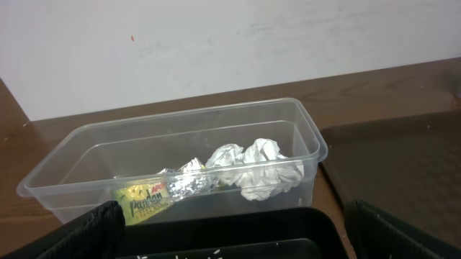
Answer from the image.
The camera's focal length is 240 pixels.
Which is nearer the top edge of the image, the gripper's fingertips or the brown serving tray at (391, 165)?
The brown serving tray at (391, 165) is closer to the top edge than the gripper's fingertips.
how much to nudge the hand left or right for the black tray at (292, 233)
Around 64 mm to the right.
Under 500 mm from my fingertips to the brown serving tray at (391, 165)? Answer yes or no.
Yes.
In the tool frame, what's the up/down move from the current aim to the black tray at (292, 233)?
A correction of 137 mm down.
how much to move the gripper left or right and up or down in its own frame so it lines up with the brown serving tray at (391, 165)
Go 220 mm to the right and 113 mm down.
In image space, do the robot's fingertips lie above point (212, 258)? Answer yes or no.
Yes.
